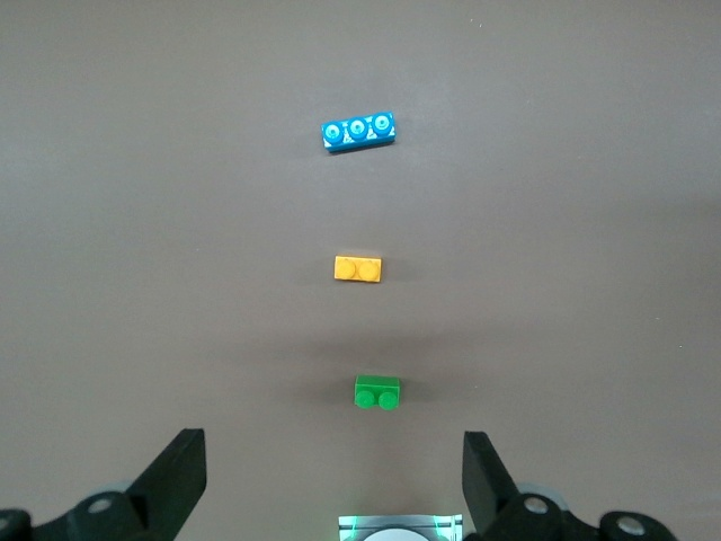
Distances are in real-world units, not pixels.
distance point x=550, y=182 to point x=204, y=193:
48.7 cm
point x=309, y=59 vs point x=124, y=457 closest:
point x=309, y=59
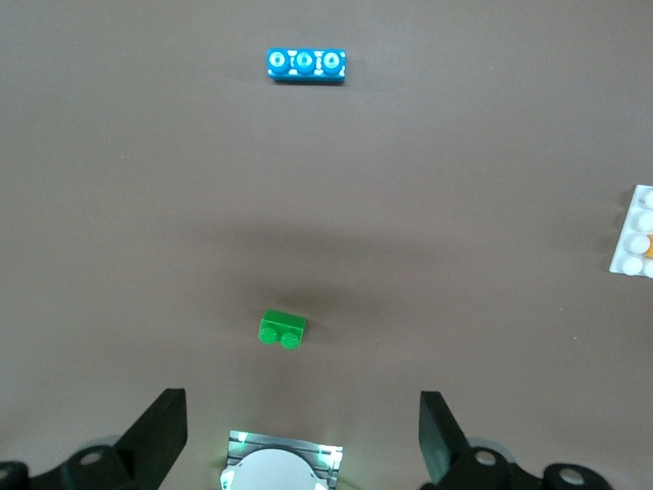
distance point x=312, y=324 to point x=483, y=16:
47.5 cm
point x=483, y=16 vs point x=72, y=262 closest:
point x=483, y=16
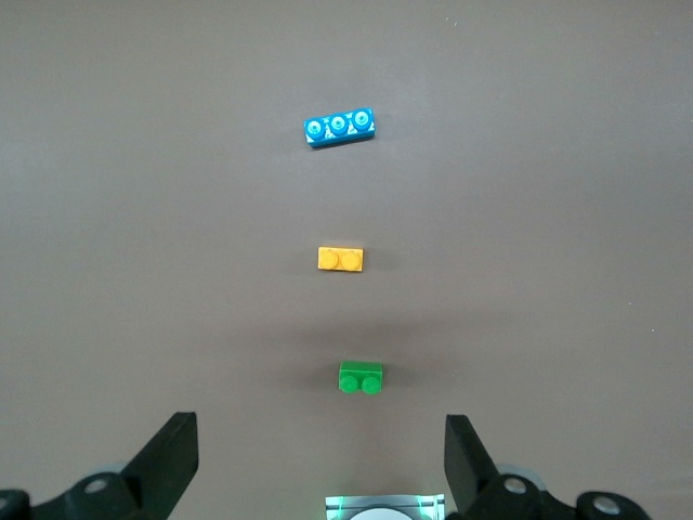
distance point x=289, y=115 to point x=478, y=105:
26.9 cm
